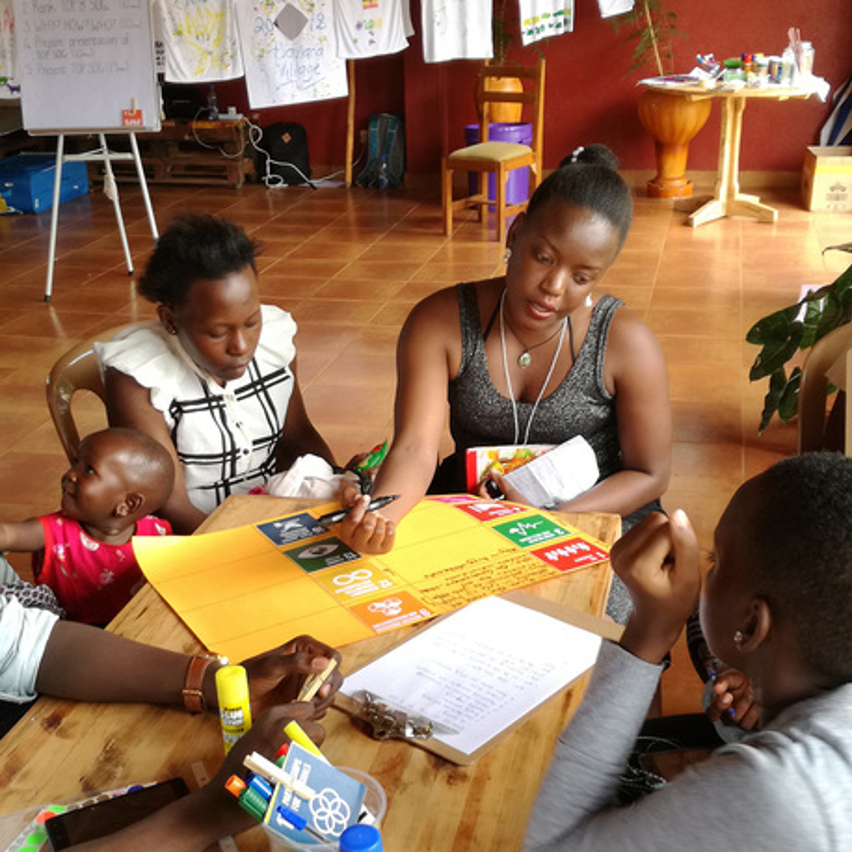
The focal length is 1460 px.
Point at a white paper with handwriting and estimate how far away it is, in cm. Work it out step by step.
Location: (479, 670)
Edge pixels: (343, 692), (599, 642)
Apparent size = sqrt((599 - 343)^2 + (692 - 642)^2) = 261 px
Real size ≈ 32.6 cm
Depth = focal length * real size / apparent size = 1460 * 32.6 / 261 = 182.4 cm
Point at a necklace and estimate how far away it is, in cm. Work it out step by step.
Location: (510, 378)
Edge pixels: (506, 291), (527, 441)
Apparent size = sqrt((527 - 506)^2 + (441 - 291)^2) = 151 px
Real size ≈ 26.2 cm
Depth = focal length * real size / apparent size = 1460 * 26.2 / 151 = 253.3 cm
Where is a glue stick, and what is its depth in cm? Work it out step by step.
Location: (233, 704)
Edge pixels: (231, 665), (233, 748)
Apparent size = sqrt((233 - 231)^2 + (748 - 665)^2) = 83 px
Real size ≈ 9.5 cm
Depth = focal length * real size / apparent size = 1460 * 9.5 / 83 = 167.1 cm
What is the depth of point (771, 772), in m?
1.40
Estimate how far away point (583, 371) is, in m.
2.49
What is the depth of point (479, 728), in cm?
171.4
